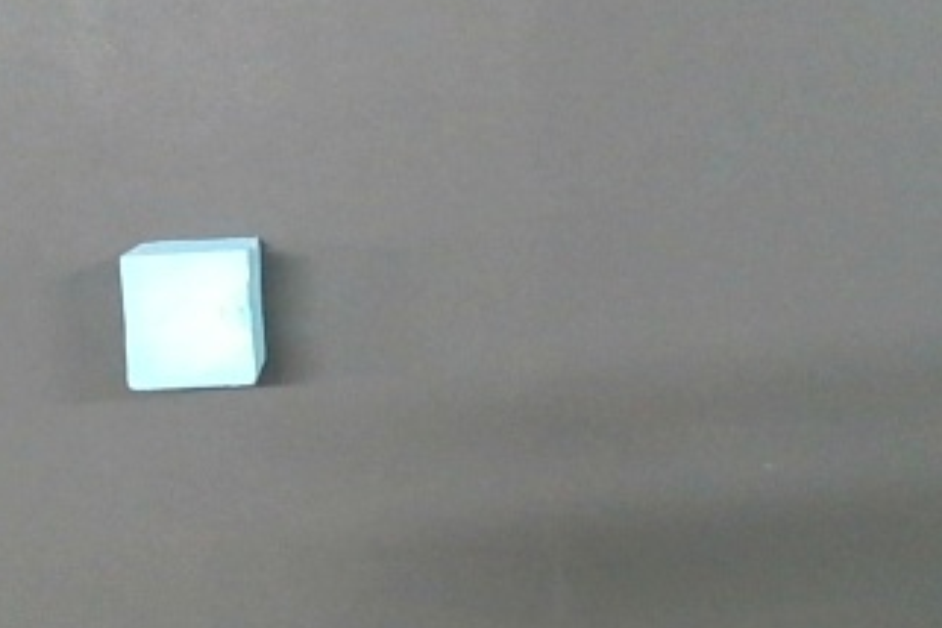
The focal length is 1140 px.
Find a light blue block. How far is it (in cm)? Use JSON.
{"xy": [192, 289], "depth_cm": 51.4}
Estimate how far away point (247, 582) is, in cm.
60.0
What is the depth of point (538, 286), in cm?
56.5
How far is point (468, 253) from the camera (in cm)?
56.4
